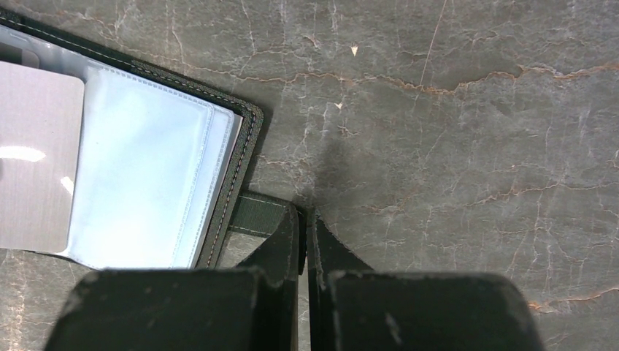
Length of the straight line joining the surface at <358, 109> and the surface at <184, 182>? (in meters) 0.084 meters
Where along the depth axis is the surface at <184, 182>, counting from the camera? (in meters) 0.139 meters
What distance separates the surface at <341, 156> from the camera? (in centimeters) 14.8 centimeters
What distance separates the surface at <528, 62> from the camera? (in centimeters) 14.1 centimeters
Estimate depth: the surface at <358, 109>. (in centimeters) 14.2 centimeters
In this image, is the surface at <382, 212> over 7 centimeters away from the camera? yep
